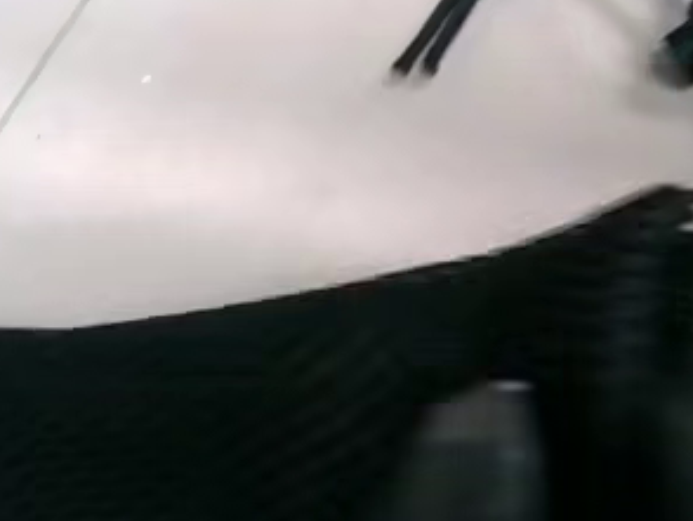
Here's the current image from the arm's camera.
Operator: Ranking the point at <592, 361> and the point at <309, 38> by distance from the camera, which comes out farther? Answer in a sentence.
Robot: Depth comparison of the point at <592, 361> and the point at <309, 38>: the farther is the point at <309, 38>.
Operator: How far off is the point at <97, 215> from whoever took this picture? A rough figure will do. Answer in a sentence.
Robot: Seen from the camera, the point at <97, 215> lies at a depth of 17 centimetres.
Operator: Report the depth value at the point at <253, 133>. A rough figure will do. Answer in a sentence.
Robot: The scene depth at the point at <253, 133> is 17 centimetres.
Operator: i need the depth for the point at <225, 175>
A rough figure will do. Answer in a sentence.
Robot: In this image, the depth of the point at <225, 175> is roughly 16 centimetres.
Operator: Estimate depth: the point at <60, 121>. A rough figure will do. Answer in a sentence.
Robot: The scene depth at the point at <60, 121> is 18 centimetres.
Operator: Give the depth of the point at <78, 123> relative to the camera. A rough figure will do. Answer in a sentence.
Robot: From the viewpoint of this photo, the point at <78, 123> is 18 centimetres away.
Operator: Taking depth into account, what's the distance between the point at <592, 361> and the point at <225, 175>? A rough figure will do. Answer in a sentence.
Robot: Between the point at <592, 361> and the point at <225, 175>, the distance is 9 centimetres.
